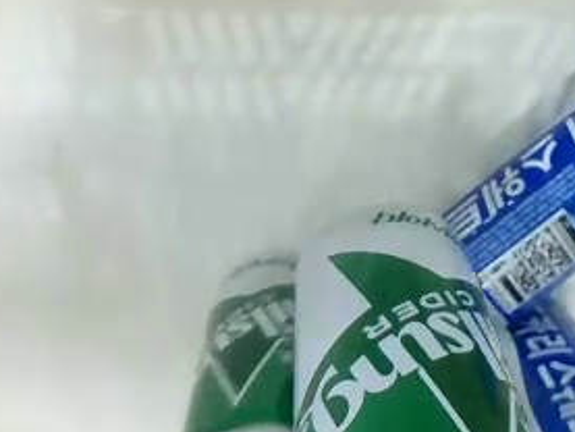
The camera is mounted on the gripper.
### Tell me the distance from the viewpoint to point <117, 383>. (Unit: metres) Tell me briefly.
Seen from the camera, point <117, 383> lies at a depth of 0.327 metres.

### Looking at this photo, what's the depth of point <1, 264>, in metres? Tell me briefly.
In camera coordinates, point <1, 264> has a depth of 0.311 metres.

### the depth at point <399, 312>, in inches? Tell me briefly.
The estimated depth of point <399, 312> from the camera is 6.1 inches.

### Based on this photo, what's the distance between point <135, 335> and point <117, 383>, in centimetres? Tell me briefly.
The real-world distance between point <135, 335> and point <117, 383> is approximately 2.6 centimetres.

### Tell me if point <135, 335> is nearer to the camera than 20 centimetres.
No.

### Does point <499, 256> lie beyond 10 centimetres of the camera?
Yes.

